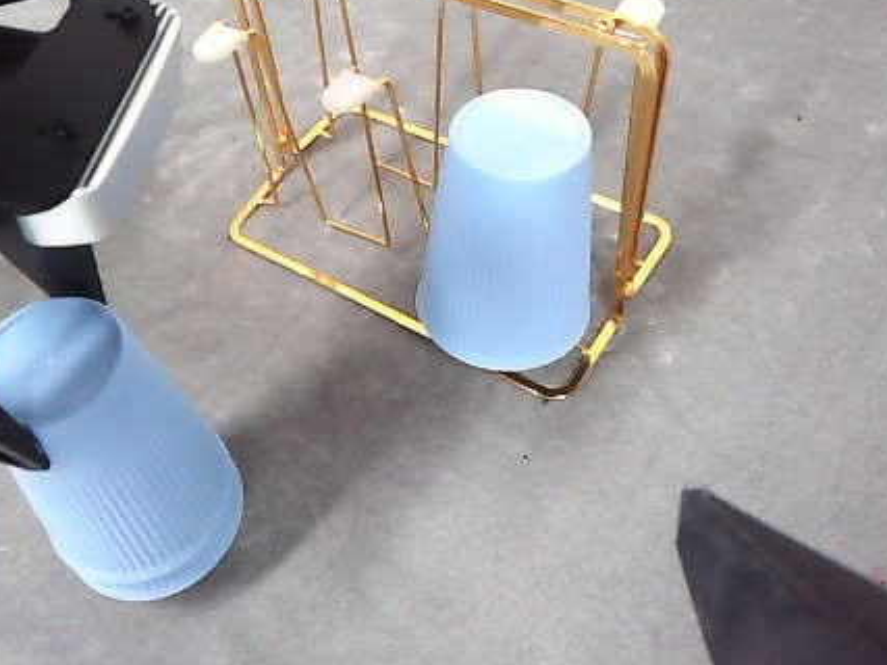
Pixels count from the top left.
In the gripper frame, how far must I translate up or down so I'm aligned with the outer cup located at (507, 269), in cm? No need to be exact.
5 cm down
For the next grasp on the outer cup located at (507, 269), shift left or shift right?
right
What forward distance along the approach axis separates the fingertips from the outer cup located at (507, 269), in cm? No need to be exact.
approximately 25 cm
